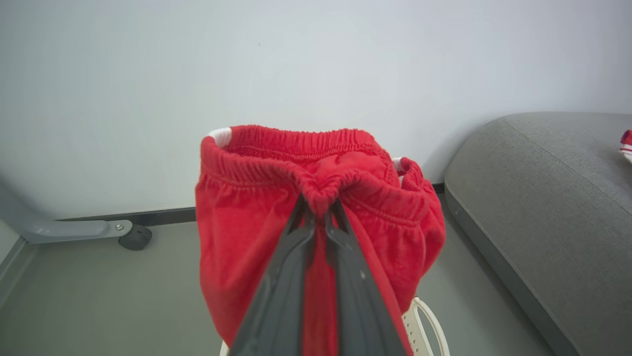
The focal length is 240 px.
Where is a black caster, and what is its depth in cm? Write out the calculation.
Pixel: (137, 239)
Opposite edges: (125, 248), (146, 228)
Span in the image = √((146 - 125)² + (248 - 228)²) = 29 px
True span ≈ 6.4 cm
Depth = focal length × true span / span in the image = 240 × 6.4 / 29 = 53.0 cm
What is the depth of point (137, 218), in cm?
55.8
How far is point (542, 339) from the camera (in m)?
0.486
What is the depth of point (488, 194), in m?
0.533
